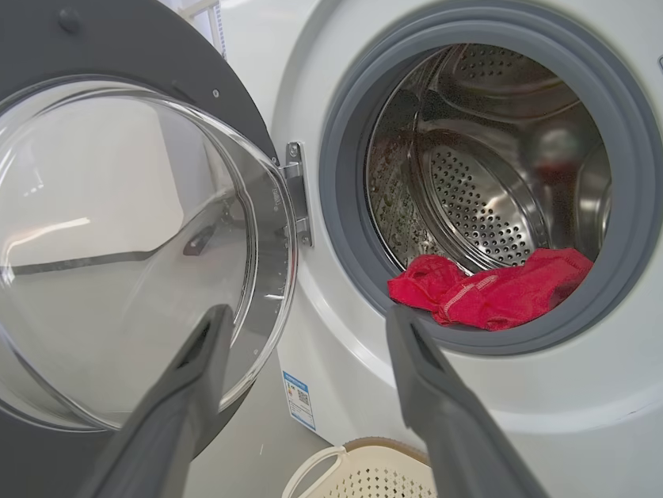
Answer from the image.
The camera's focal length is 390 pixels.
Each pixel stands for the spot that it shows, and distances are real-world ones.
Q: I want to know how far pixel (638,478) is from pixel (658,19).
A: 35.3 cm
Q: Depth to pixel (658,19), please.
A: 26.1 cm
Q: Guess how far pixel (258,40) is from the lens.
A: 47.2 cm
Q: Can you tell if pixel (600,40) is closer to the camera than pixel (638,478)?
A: yep
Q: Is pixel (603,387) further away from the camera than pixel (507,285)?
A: nope
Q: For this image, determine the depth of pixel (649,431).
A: 31.6 cm
